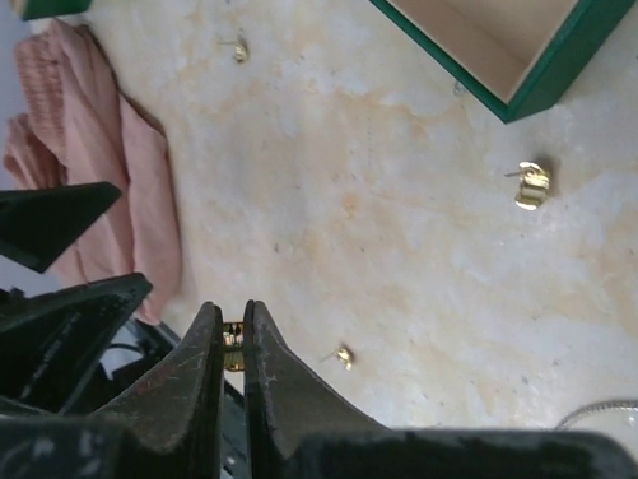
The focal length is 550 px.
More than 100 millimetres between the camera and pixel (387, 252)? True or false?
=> true
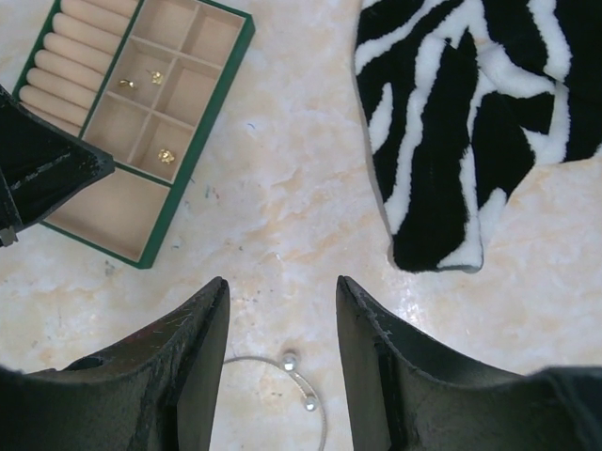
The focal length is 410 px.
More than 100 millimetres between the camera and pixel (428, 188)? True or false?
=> true
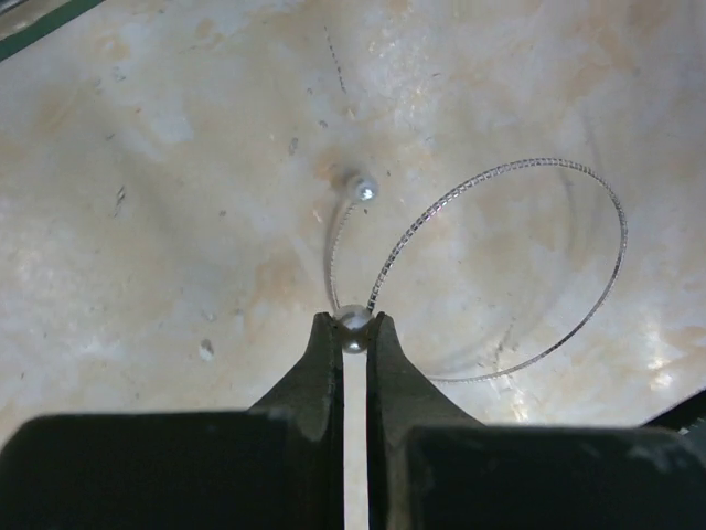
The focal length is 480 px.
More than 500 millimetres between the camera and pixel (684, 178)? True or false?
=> false
